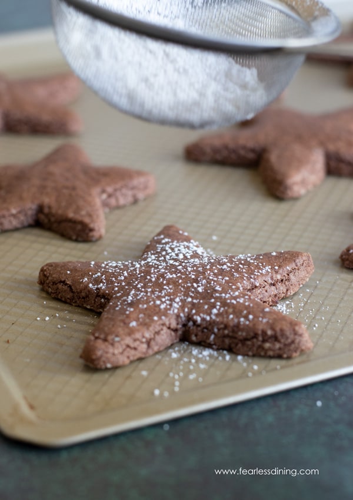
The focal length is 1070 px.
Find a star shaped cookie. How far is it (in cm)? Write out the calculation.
Position in the image: (184, 301)
Opposite edges: (38, 282), (295, 291)
Size in pixels = sqrt((295 - 38)^2 + (291 - 282)^2) = 257 px
Real size ≈ 7.6 cm
Distance from the camera = focal length * real size / size in pixels = 1070 * 7.6 / 257 = 31.6 cm
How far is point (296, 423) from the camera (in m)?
0.290
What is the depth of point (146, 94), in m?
0.374
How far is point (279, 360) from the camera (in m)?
0.305
